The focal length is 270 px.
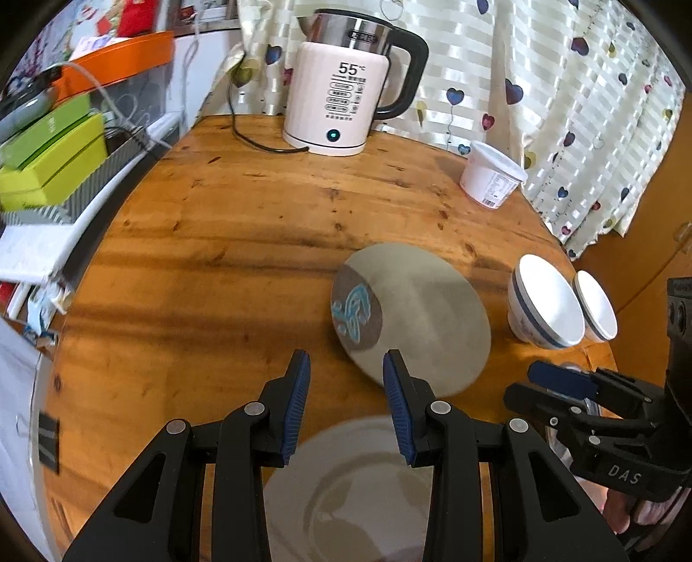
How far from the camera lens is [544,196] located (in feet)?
2.361

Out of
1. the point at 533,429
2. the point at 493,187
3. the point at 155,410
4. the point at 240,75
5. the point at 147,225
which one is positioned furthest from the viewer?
the point at 240,75

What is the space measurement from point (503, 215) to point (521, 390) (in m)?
0.401

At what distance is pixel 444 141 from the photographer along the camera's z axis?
0.571 m

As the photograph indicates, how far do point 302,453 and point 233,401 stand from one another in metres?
0.059

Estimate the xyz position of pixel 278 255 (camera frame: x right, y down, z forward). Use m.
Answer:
(-0.061, -0.032, 0.241)

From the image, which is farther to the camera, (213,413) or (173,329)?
(173,329)

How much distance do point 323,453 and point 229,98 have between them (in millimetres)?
632

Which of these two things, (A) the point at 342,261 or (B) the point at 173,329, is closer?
(B) the point at 173,329

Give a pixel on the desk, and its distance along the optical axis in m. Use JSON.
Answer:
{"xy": [216, 241], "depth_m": 0.233}

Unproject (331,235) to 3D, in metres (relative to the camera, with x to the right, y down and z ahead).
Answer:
(-0.013, -0.056, 0.271)

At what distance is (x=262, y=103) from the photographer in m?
0.442

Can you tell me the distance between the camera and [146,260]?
0.203 meters

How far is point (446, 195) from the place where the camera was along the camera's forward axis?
0.392 m

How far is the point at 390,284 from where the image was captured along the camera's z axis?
0.237 meters

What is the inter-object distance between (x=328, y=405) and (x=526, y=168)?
2.670ft

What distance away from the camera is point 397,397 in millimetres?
88

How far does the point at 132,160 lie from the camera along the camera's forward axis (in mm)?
302

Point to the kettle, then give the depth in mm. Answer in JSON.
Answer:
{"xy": [346, 90], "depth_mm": 295}
